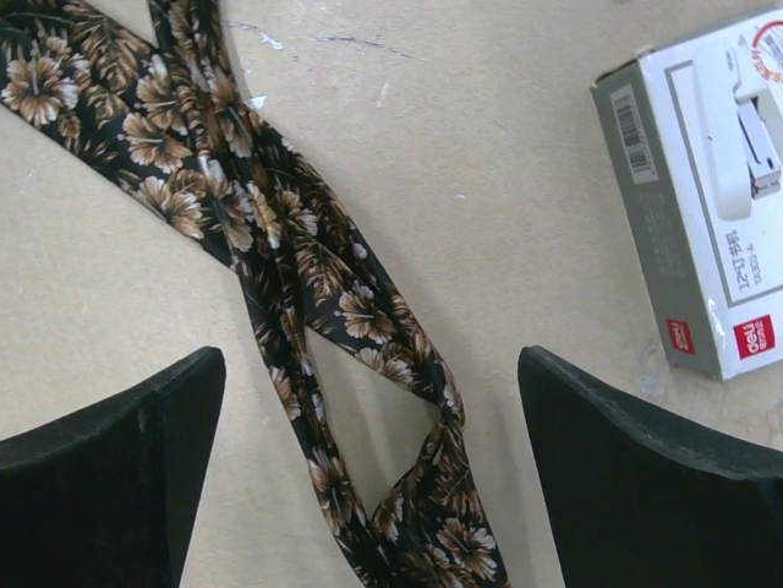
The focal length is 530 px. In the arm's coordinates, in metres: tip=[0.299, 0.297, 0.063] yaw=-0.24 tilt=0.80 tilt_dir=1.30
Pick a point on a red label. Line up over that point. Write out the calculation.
Red label: at (756, 337)
Where the gripper would land: (367, 331)
Offset right in the image ≈ 0.127 m
Offset up in the image ≈ 0.001 m
Image right, in the arm's axes = (cos(yaw), sin(yaw)) = (cos(-0.24), sin(-0.24)) = (0.971, -0.238)
Image up, in the arm's axes = (-sin(yaw), cos(yaw)) = (0.238, 0.971)
Move = offset right × image right + offset up × image up = 0.127 × (0.971, -0.238) + 0.001 × (0.238, 0.971) = (0.124, -0.029) m
New position = tip + move = (0.299, 0.297) + (0.124, -0.029) = (0.423, 0.268) m
Length of the move = √(0.124² + (-0.029)²) = 0.127 m
Lined up before the move (within 0.02 m)? 0.127 ≥ 0.02, so no
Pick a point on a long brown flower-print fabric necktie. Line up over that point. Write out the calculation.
Long brown flower-print fabric necktie: at (137, 104)
Where the gripper would land: (367, 331)
Offset right in the image ≈ -0.081 m
Offset up in the image ≈ 0.082 m
Image right, in the arm's axes = (cos(yaw), sin(yaw)) = (cos(-0.24), sin(-0.24)) = (0.971, -0.238)
Image up, in the arm's axes = (-sin(yaw), cos(yaw)) = (0.238, 0.971)
Move = offset right × image right + offset up × image up = -0.081 × (0.971, -0.238) + 0.082 × (0.238, 0.971) = (-0.059, 0.099) m
New position = tip + move = (0.299, 0.297) + (-0.059, 0.099) = (0.240, 0.396) m
Length of the move = √((-0.059)² + 0.099²) = 0.115 m
Lined up before the move (within 0.02 m)? 0.115 ≥ 0.02, so no
